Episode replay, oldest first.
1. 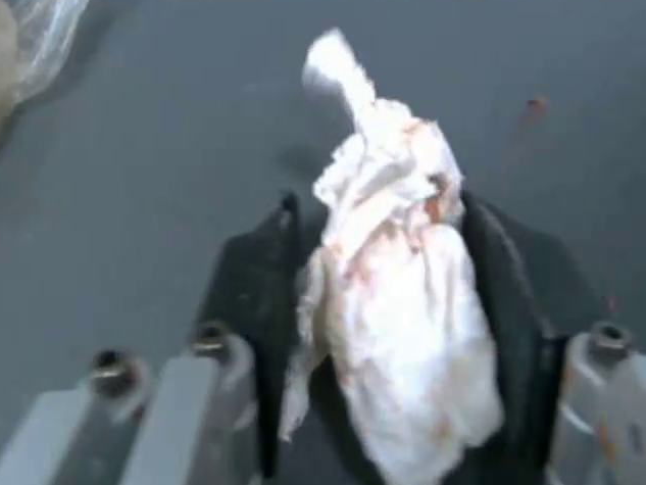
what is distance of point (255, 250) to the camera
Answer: Maybe 102 mm.
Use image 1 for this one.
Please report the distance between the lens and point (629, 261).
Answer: It's roughly 115 mm from the lens.
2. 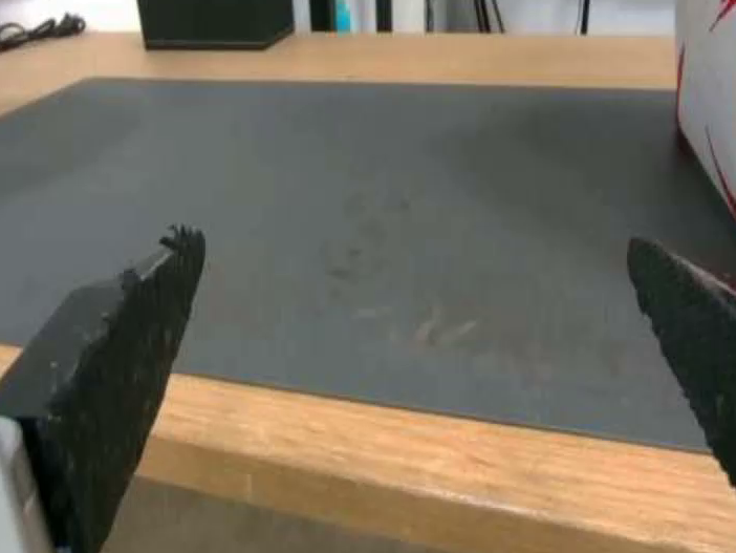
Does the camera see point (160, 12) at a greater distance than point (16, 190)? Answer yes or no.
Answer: yes
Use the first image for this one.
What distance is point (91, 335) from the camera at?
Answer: About 111 mm from the camera.
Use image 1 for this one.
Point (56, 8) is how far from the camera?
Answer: Looks like 173 mm.
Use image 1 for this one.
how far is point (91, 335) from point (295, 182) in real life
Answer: About 56 mm apart.
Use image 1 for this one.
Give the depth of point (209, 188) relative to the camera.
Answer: Approximately 132 mm.
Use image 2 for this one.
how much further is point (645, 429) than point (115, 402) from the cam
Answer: Point (645, 429) sits 123 mm further back.
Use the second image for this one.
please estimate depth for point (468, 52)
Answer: The camera is 664 mm from point (468, 52).
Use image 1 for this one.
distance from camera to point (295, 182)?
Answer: 132 mm, roughly.
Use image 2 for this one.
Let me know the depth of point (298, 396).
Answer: About 233 mm from the camera.
